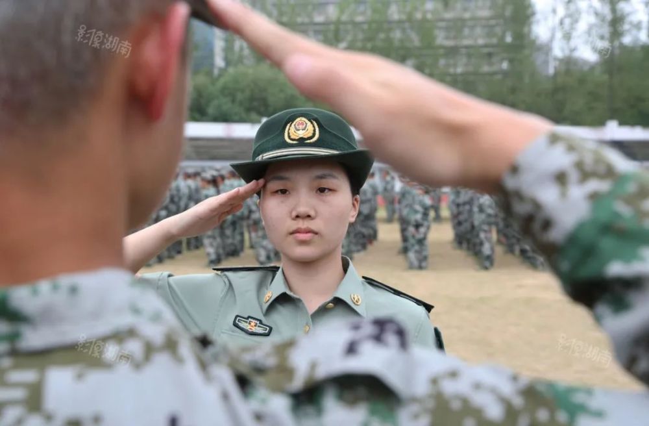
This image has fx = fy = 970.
the female soldier saluting at (302,241) width: 0.46 m
the wide-brim green hat at (306,144)–the olive green uniform shirt at (278,306) distance: 0.27 m
